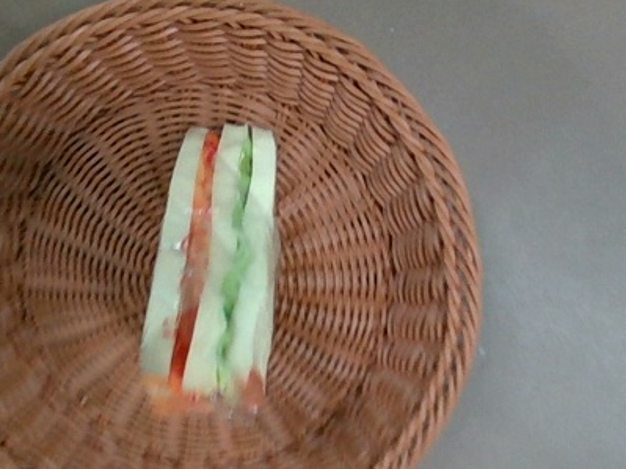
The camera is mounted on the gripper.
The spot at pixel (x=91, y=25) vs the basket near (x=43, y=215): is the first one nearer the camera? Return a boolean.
true
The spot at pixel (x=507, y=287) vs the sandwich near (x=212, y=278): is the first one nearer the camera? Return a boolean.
false
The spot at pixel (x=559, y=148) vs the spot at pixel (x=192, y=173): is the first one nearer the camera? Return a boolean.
false
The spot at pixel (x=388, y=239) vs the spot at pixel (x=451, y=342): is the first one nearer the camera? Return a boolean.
false
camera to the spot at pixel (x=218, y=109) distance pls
33.6 centimeters
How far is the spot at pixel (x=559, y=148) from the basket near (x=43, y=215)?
29.3 centimeters
